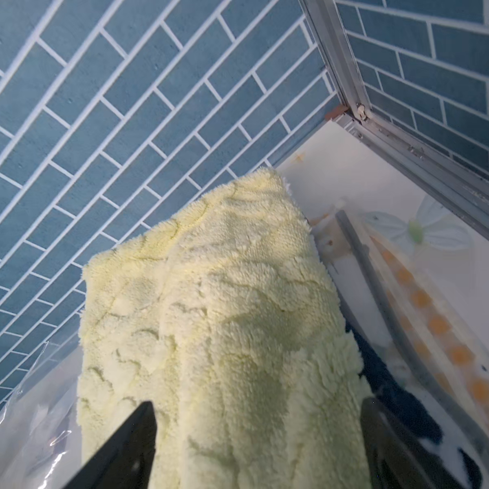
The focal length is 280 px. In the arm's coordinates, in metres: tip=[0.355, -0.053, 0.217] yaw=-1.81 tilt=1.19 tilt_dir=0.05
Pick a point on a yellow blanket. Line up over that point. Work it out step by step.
Yellow blanket: pixel (212, 333)
Spot straight below the gripper: (318, 426)
Offset right in the picture ≈ -0.051 m
Offset up in the picture ≈ 0.046 m
Picture right, in the arm's axes = (cos(yaw), sin(yaw)) = (cos(-1.81), sin(-1.81)) = (-0.237, -0.972)
Picture up, in the arm's axes = (-sin(yaw), cos(yaw)) = (0.972, -0.237)
Move = offset right × picture right + offset up × picture up = -0.051 × (-0.237, -0.972) + 0.046 × (0.972, -0.237) = (0.057, 0.039) m
New position = tip + move = (0.355, -0.053) + (0.057, 0.039) = (0.412, -0.014) m
Length of the move = √(0.057² + 0.039²) = 0.069 m
Already lined up (within 0.02 m)? 0.069 ≥ 0.02, so no
